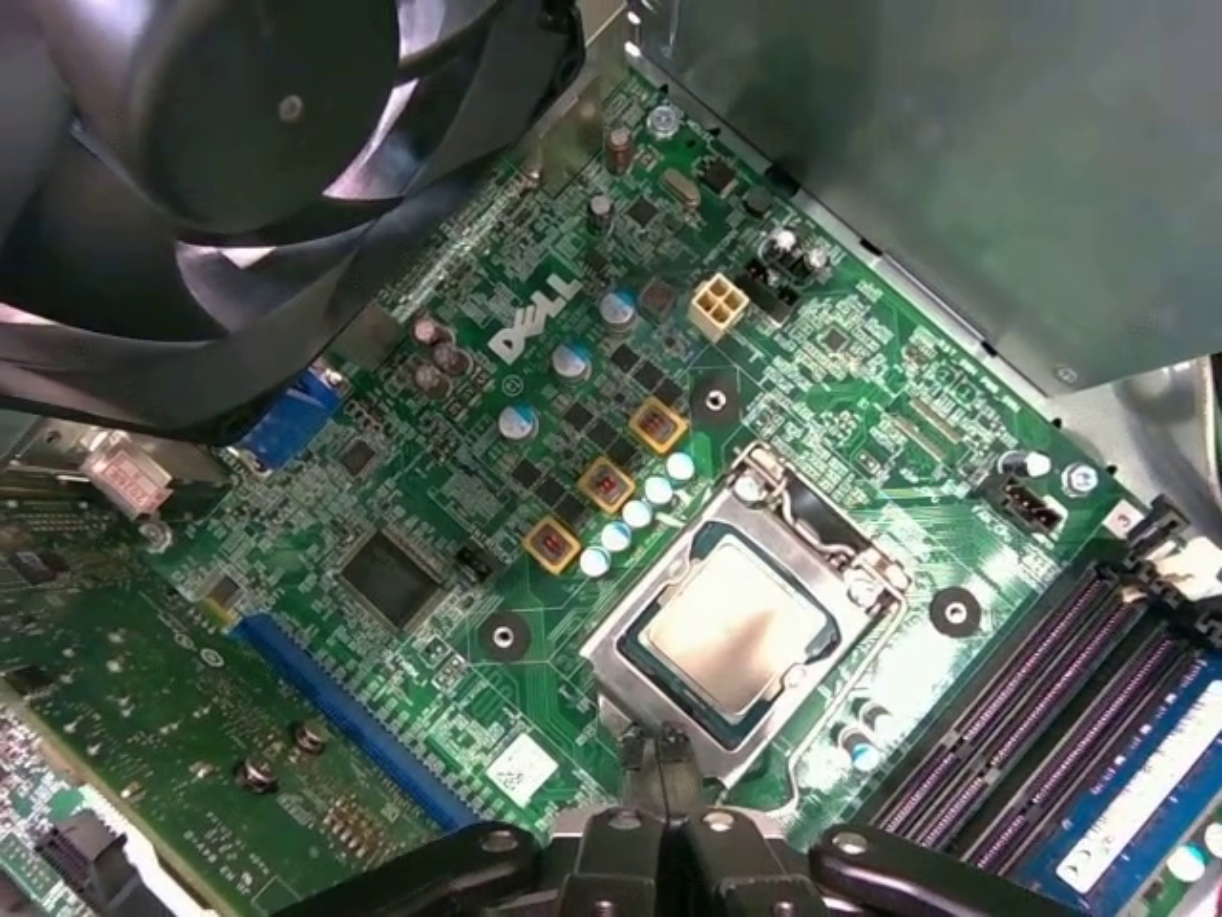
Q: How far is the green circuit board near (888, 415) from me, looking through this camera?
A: 0.182 m
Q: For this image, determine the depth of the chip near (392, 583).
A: 0.180 m
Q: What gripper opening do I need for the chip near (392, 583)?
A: 0.015 m
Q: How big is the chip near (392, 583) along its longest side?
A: 0.022 m
